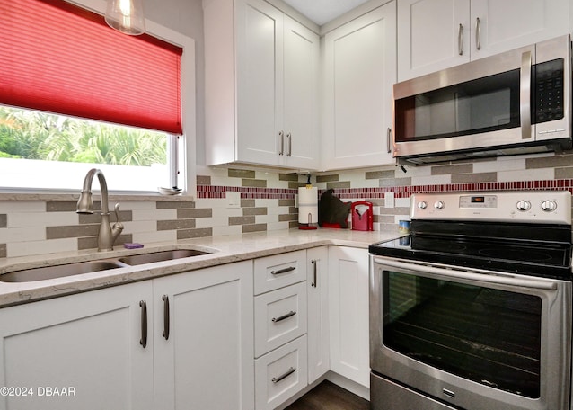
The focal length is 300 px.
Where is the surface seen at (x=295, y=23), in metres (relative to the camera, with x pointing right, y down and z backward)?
(0.07, -1.27, -2.08)

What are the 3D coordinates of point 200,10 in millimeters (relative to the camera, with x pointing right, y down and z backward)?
(-559, -1267, -1933)

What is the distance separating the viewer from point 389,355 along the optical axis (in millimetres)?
1413

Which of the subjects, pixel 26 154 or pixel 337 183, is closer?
pixel 26 154

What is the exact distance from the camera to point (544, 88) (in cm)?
128

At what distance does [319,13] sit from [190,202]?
1.61 m

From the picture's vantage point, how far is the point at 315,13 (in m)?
2.12

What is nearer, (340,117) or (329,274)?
(329,274)

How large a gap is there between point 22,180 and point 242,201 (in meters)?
1.20

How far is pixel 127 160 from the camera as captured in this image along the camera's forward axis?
1722mm

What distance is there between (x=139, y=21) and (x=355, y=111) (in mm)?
1403

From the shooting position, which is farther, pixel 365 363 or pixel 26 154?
pixel 365 363

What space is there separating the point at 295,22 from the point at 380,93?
79cm

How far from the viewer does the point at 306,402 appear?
1689 millimetres

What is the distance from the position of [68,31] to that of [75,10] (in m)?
0.11

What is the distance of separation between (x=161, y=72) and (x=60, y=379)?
157cm

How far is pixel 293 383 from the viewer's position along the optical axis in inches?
63.0

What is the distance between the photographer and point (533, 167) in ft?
5.35

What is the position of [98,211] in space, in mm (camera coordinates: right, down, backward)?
(-907, 32, -1432)

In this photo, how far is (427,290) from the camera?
1.30m

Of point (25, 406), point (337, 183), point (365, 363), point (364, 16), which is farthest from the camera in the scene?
point (337, 183)

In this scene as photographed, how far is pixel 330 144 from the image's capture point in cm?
222

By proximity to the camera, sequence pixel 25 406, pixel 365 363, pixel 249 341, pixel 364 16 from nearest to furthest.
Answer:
pixel 25 406
pixel 249 341
pixel 365 363
pixel 364 16
